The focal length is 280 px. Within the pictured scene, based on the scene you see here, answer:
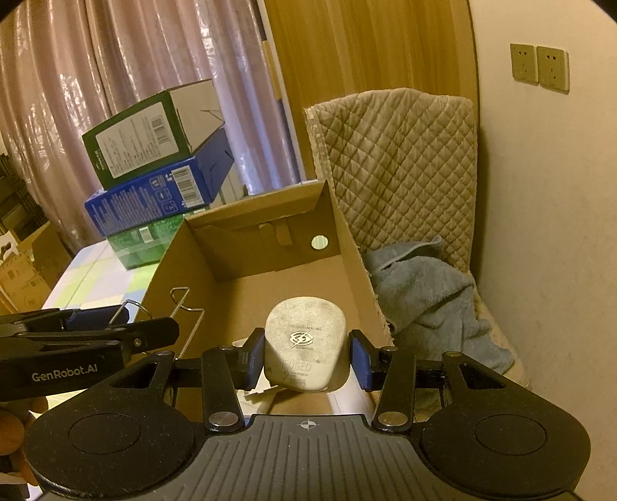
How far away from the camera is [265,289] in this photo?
1.405 ft

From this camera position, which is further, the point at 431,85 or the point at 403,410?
the point at 431,85

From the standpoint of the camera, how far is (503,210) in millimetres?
641

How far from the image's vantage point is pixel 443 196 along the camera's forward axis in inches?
25.95

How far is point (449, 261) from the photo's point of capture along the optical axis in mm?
751

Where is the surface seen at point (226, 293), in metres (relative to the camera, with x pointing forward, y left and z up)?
(0.437, 0.126, -0.041)

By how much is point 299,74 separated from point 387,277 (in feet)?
1.644

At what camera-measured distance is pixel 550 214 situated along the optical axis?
46.1cm

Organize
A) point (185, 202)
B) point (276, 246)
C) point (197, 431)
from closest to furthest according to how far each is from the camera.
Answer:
1. point (197, 431)
2. point (276, 246)
3. point (185, 202)

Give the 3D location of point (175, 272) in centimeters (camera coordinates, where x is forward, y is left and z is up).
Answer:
(33.2, 16.4, -0.7)

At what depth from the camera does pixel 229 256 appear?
430 mm

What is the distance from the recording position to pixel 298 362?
0.123 m

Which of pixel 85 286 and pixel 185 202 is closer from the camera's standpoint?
pixel 185 202

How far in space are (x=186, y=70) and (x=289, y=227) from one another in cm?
127.9

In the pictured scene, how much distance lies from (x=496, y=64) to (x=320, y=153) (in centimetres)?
50.8

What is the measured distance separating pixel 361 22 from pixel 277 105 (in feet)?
2.878

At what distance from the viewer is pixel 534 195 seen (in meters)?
0.501

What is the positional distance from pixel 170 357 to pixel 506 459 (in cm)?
9.8

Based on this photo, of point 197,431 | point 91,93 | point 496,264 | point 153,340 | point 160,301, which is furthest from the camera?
point 91,93

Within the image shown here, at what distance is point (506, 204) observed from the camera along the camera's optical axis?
0.621 meters

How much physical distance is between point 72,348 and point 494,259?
0.927 m

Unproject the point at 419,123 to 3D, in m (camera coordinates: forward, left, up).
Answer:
(0.568, -0.256, 0.328)

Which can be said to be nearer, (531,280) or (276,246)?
(276,246)
